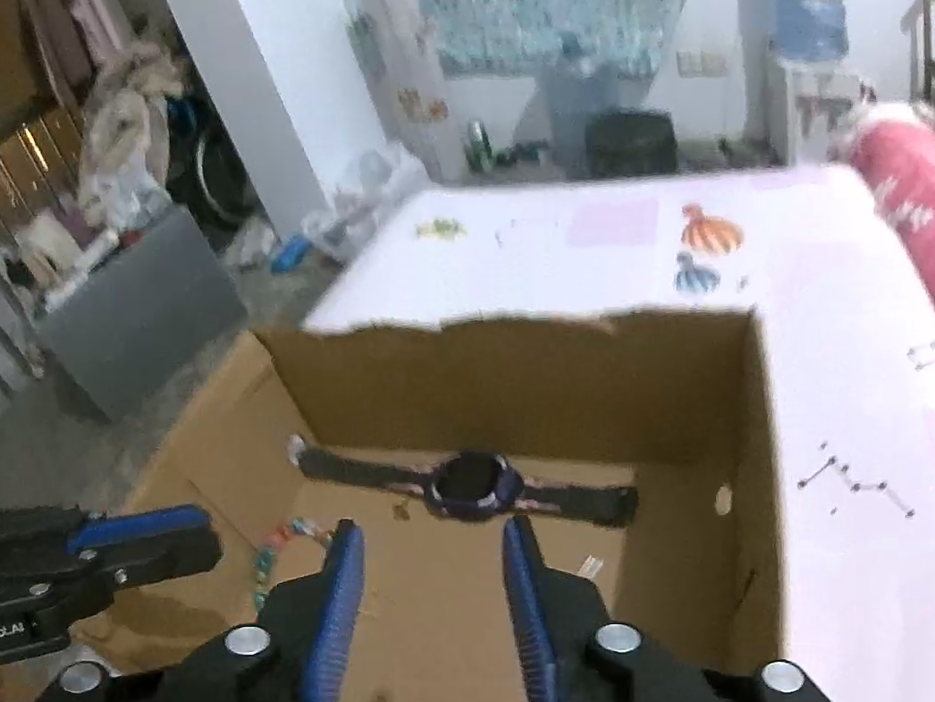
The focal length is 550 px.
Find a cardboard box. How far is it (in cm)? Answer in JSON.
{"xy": [655, 401], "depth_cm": 27.3}
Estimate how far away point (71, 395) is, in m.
1.69
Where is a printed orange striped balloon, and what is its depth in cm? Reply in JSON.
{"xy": [711, 235], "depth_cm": 44.8}
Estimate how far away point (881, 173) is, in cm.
40.0
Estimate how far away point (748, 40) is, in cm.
125.7
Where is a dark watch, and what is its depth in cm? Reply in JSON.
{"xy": [472, 486], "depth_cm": 32.3}
